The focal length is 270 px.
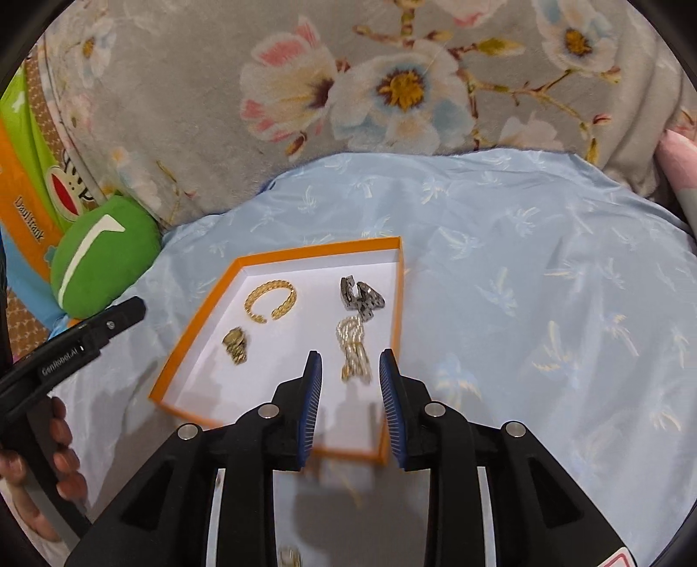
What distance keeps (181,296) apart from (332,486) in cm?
33.0

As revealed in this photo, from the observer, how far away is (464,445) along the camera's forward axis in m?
0.060

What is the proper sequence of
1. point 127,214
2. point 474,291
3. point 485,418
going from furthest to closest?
1. point 127,214
2. point 474,291
3. point 485,418

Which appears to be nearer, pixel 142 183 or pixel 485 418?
pixel 485 418

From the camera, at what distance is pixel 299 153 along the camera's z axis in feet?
1.354

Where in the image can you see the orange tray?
(394,305)

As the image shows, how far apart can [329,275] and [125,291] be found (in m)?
0.502

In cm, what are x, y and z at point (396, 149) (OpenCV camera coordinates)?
(7.3, -23.0, 38.5)

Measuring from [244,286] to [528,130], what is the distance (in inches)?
19.25

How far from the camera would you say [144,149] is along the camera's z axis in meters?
0.372

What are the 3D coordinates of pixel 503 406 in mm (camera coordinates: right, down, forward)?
(100, 74, 145)

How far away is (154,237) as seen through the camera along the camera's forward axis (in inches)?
20.19

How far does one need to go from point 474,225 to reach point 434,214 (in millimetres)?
50

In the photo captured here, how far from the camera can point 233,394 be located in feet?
0.676

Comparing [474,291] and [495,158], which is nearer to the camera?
[474,291]

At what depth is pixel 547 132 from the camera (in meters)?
0.291

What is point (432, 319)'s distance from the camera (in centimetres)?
21.7

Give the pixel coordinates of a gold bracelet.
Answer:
[269, 301]

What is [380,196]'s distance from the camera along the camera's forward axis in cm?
34.0
